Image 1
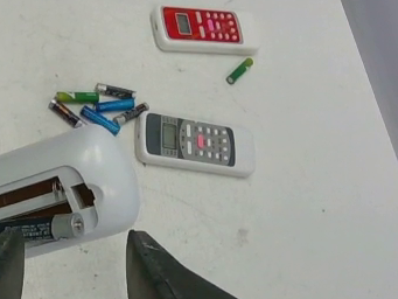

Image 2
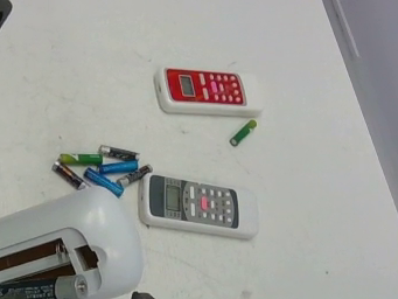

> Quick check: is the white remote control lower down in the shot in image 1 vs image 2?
no
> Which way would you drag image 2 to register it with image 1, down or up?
up
